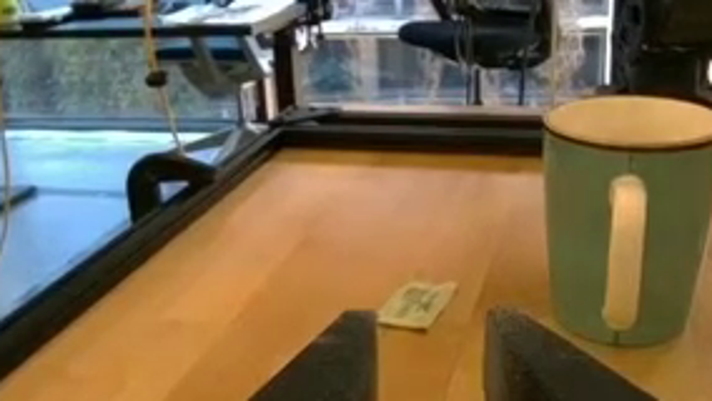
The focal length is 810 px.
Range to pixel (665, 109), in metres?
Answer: 0.44
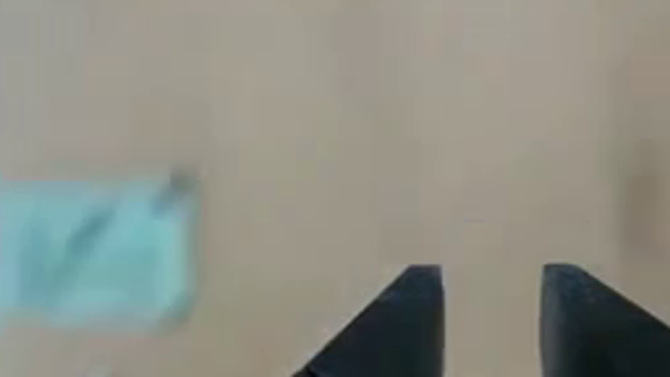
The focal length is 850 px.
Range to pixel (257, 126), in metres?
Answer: 0.21
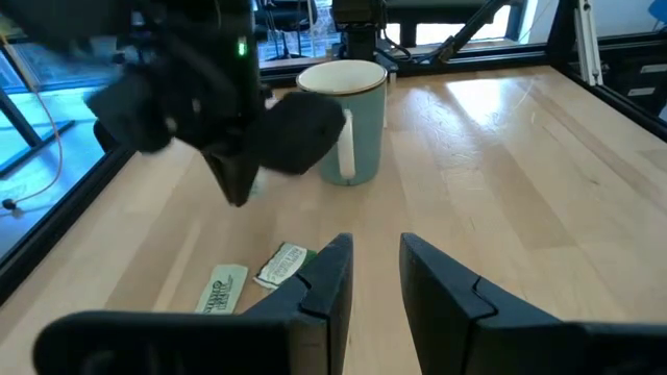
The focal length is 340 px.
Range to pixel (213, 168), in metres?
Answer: 0.28
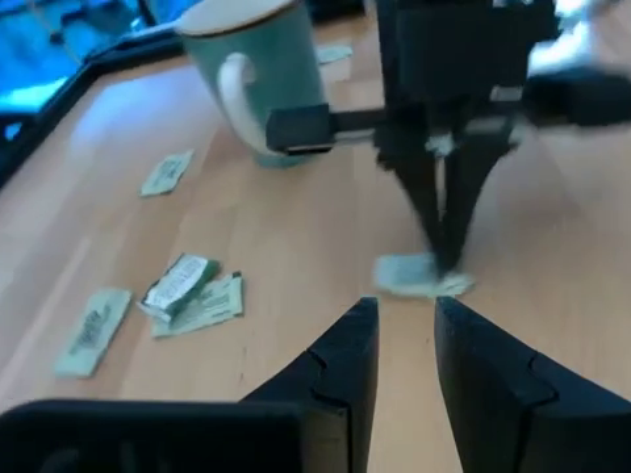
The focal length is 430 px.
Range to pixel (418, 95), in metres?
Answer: 0.17
